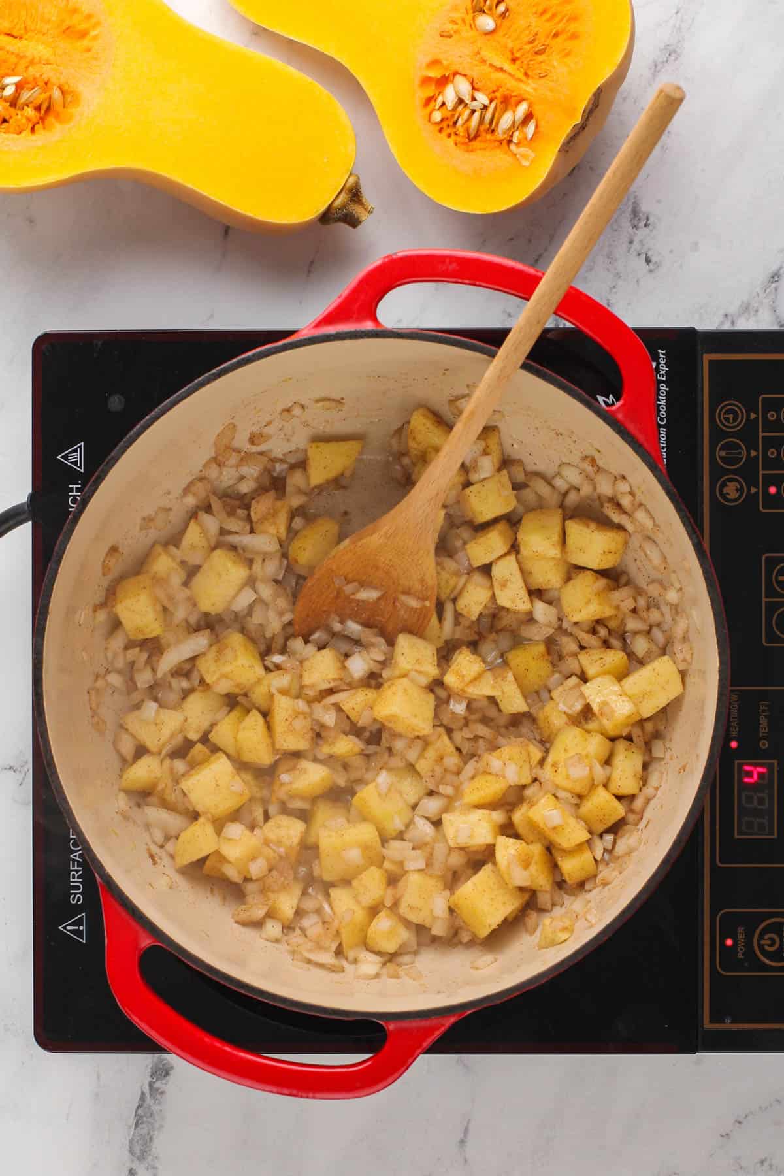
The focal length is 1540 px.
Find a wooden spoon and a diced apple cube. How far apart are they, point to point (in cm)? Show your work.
Wooden spoon: pixel (416, 517), depth ≈ 63.2 cm
Diced apple cube: pixel (487, 901), depth ≈ 63.8 cm
Difference in the image plane ≈ 16.2 cm
Depth difference = 63.8 − 63.2 = 0.6 cm
Total distance = √(difference in the image plane² + depth difference²) = √(16.2² + 0.6²) = 16.2 cm
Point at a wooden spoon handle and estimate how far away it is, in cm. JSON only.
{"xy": [549, 294], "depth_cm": 55.9}
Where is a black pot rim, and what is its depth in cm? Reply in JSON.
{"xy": [188, 954], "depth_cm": 58.9}
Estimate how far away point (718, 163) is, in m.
0.680
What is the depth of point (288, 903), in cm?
65.1
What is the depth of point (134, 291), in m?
0.679
